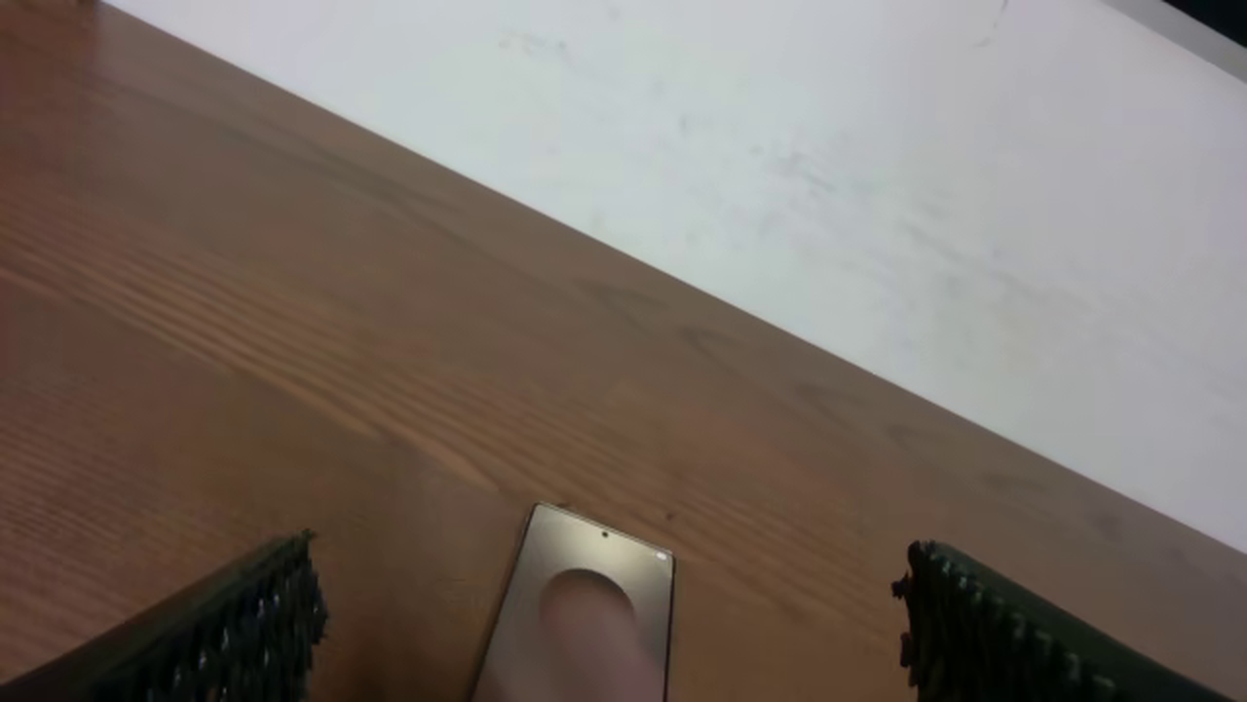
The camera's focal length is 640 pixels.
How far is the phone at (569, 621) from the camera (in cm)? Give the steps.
Actual span ~ 7.8 cm
Edges: (504, 600), (667, 653)
Span in pixels = sqrt((667 - 504)**2 + (653 - 600)**2) = 171 px
Depth = focal length * actual span / span in pixels = 640 * 7.8 / 171 = 29.2 cm
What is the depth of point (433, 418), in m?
0.337
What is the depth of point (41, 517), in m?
0.219
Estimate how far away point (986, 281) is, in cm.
59.0
